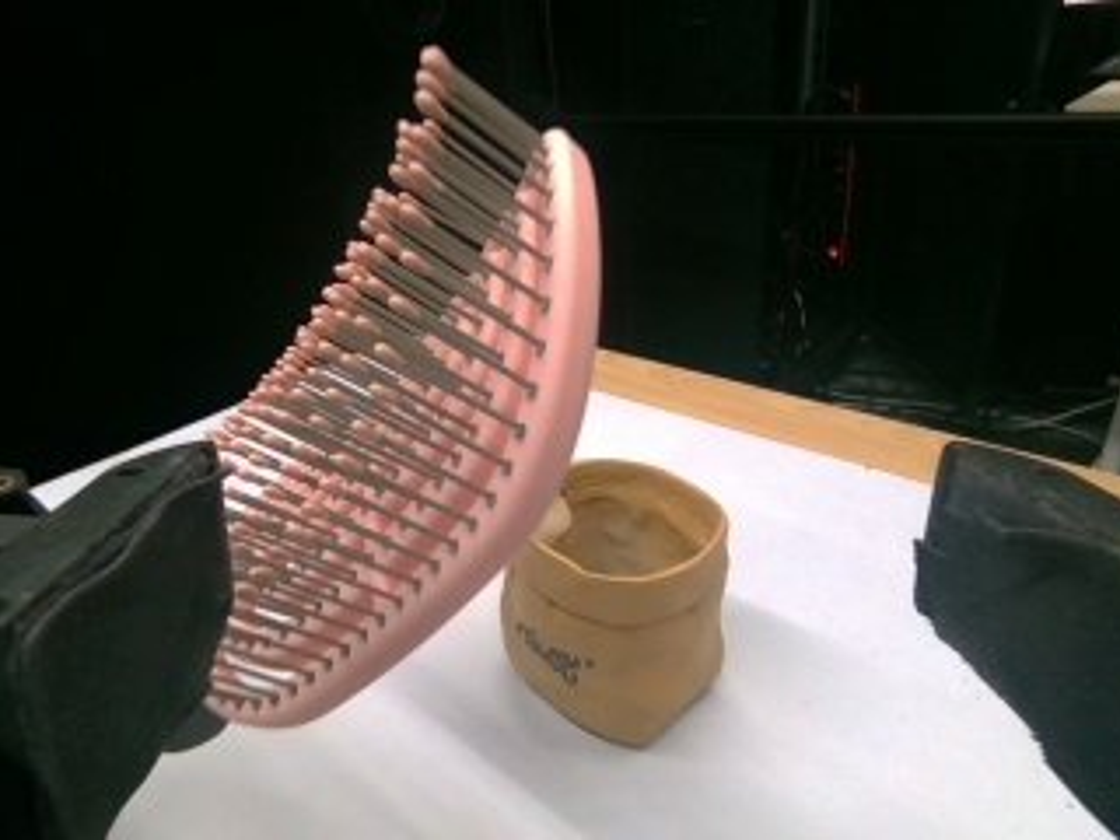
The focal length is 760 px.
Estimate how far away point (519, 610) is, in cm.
27.6
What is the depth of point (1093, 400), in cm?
172.3
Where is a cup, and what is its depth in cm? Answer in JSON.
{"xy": [617, 596], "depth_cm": 23.5}
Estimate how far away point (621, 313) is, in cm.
176.7
